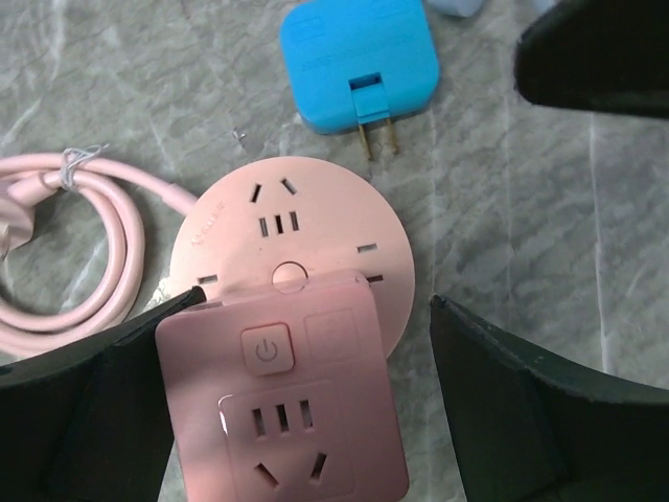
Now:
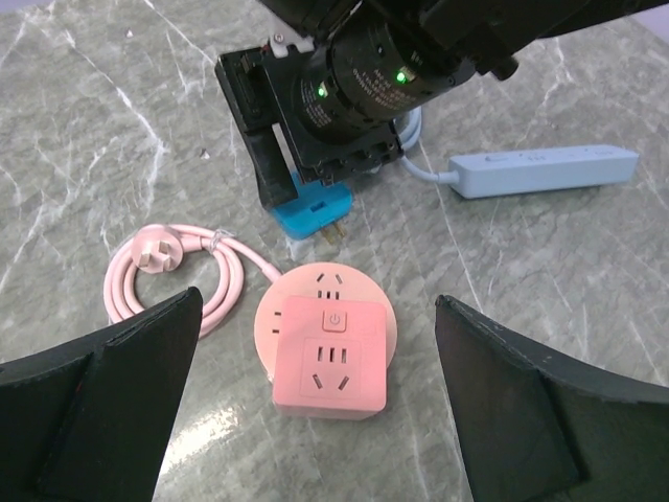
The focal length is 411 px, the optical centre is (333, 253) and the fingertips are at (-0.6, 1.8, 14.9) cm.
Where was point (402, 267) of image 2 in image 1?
[479, 222]
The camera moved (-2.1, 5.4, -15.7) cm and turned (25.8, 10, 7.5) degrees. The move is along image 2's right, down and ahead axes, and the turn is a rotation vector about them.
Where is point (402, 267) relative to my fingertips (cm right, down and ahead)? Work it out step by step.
Same point in image 1: (479, 222)
Lens distortion: small
Without the rotation = (479, 222) rotated by (-25.8, -10, -7.5) degrees = (415, 397)
Parallax in y = 397 - 267 = 130 px
Pixels from centre = 397 - 253 = 144 px
Depth = (focal length * move down - pixels from centre * move ahead) / parallax = (411 * 5.4 - 144 * (-15.7)) / 130 = (2219.4 - (-2260.8)) / 130 = 4480.2 / 130 = 34.5 cm
Right of the camera = (x - centre x) * depth / focal length = (402 - 333) * 34.5 / 411 = 5.8 cm
Down from the camera = (y - centre y) * depth / focal length = (267 - 253) * 34.5 / 411 = 1.2 cm
From the fingertips = (right, down, depth) - fingertips = (5.8, 1.2, 34.5) - (-0.6, 1.8, 14.9) = (6.4, -0.6, 19.6) cm
Between the fingers? no
